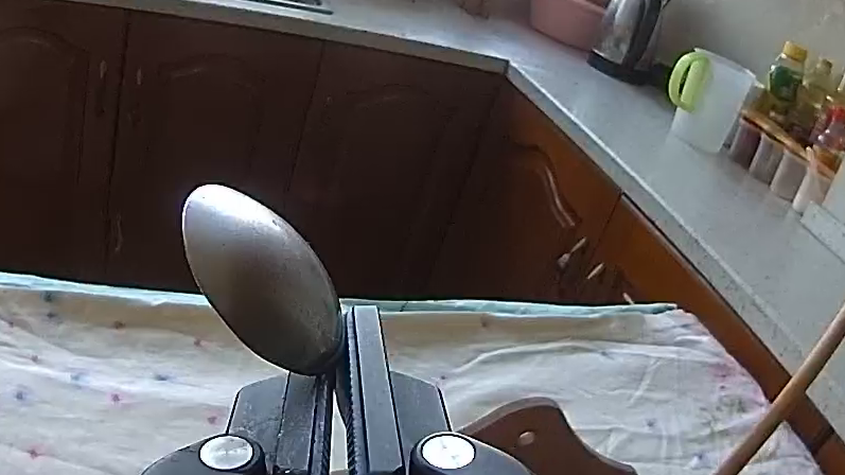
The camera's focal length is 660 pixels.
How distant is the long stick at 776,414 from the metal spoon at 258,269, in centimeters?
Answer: Approximately 16.1 cm.
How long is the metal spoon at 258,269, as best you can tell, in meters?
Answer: Around 0.036 m, longest side.
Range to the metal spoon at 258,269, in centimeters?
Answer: It's 9.5 cm away.
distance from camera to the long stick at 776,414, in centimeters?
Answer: 14.7 cm.
